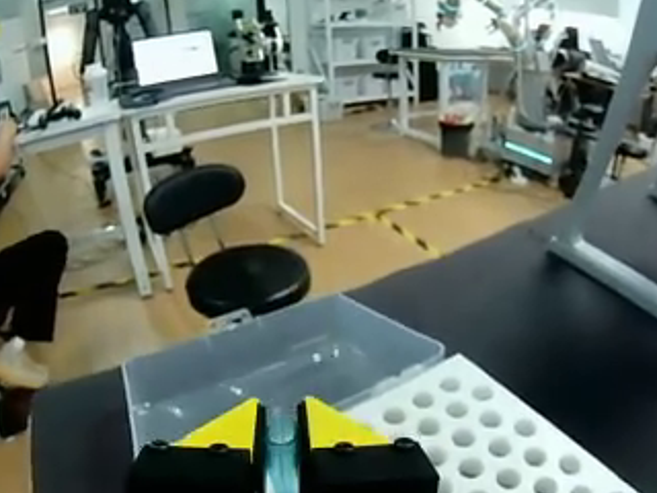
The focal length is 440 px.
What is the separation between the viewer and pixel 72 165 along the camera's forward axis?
347.4 centimetres

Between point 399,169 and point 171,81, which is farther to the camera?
point 399,169

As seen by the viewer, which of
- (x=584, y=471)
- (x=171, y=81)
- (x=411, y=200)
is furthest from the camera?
(x=411, y=200)

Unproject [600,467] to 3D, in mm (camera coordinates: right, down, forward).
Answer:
(95, 75, 114)

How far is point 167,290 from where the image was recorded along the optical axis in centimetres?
169.7

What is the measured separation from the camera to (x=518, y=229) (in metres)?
0.410

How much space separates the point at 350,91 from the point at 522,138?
7.645ft

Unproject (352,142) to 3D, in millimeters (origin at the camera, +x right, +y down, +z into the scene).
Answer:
(202, -843, 3498)

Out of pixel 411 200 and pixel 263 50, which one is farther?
pixel 411 200

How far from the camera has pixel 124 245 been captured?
2.041 metres

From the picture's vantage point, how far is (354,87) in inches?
177.55

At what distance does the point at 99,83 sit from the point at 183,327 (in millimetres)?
985

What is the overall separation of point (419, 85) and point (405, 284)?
5084 millimetres

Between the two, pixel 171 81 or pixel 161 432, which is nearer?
pixel 161 432

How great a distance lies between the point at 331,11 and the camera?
421.1 cm

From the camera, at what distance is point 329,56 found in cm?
423.4

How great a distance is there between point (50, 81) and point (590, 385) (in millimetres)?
5780

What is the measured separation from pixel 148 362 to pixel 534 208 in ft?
8.071

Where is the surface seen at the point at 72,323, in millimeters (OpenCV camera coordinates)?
(-994, 311, 1485)

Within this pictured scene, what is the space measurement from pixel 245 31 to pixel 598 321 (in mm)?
1812

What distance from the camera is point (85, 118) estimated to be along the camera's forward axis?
48.26 inches

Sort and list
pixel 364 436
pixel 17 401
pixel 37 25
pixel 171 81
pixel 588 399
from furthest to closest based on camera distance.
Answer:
pixel 37 25
pixel 171 81
pixel 17 401
pixel 588 399
pixel 364 436

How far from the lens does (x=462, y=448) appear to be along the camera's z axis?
5.17 inches
